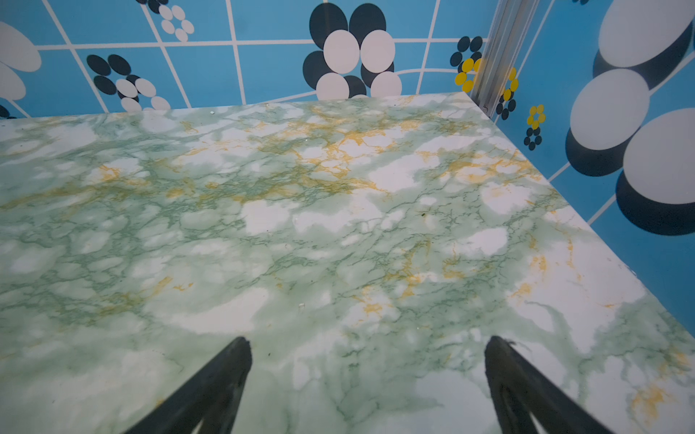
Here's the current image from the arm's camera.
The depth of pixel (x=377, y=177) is 26.7 cm.
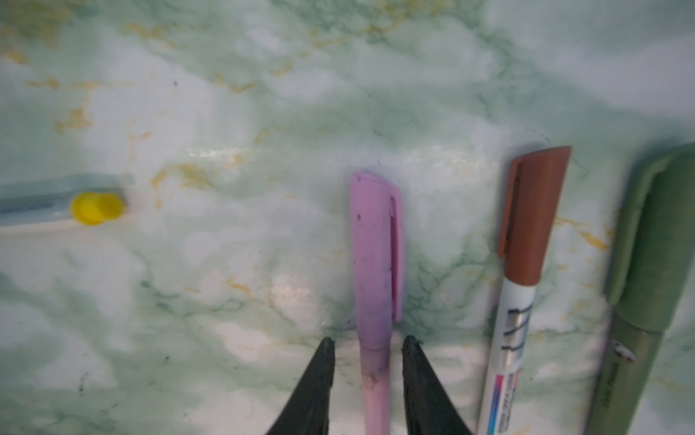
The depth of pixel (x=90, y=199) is 7.6 cm.
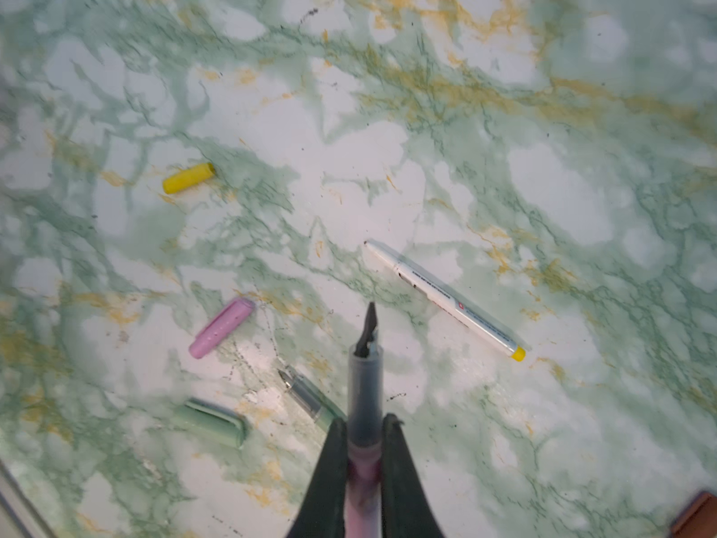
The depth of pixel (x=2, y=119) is 25.7 cm.
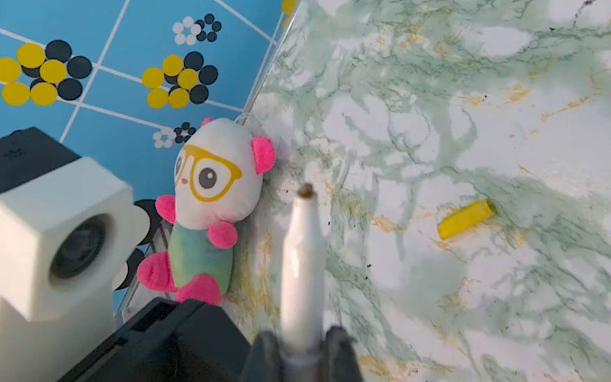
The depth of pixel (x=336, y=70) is 46.2 cm.
